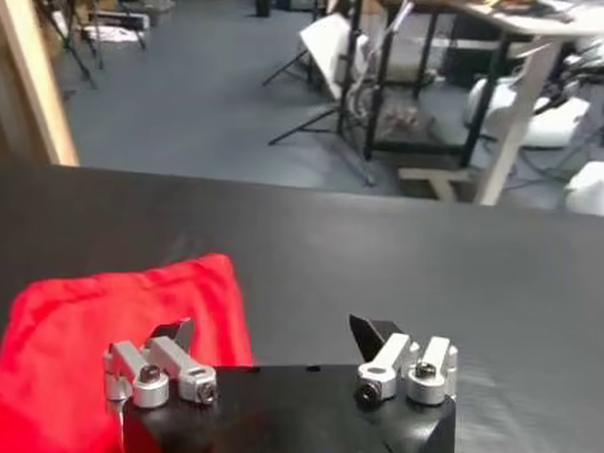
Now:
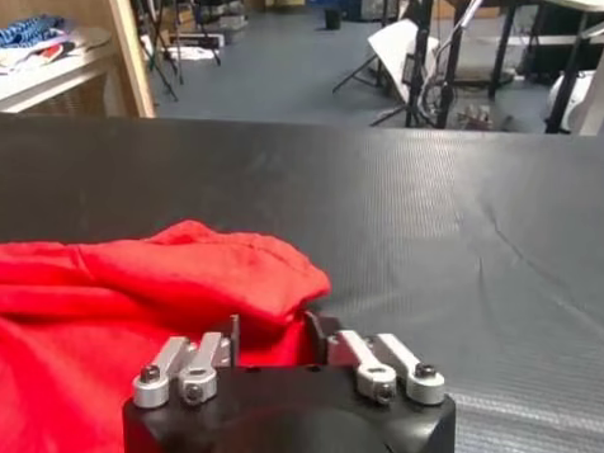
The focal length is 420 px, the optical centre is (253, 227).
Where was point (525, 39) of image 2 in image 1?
[446, 42]
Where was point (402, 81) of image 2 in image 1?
[334, 81]
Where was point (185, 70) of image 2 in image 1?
[106, 53]
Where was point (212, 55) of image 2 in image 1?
[136, 37]
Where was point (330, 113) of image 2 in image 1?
[261, 109]
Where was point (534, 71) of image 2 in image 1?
[453, 73]
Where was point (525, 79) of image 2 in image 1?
[445, 80]
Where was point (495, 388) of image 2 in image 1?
out of view
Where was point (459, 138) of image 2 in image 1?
[425, 214]
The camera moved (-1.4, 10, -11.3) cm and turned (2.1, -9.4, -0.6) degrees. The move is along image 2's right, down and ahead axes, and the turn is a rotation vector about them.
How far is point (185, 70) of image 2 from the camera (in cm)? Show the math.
Match in image 1: (106, 53)
Lens distortion: small
With the camera's turn undone = (106, 53) rotated by (-2.1, 9.4, 0.6) degrees = (183, 76)
Disparity in y = 76 - 70 = 6 px, too small to triangulate
Estimated depth ~ 402.6 cm
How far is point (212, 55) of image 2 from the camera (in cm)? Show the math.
Match in image 1: (136, 37)
Lens distortion: small
With the camera's turn undone = (136, 37) rotated by (-2.1, 9.4, 0.6) degrees = (211, 60)
Disparity in y = 60 - 55 = 5 px, too small to triangulate
Estimated depth ~ 437.6 cm
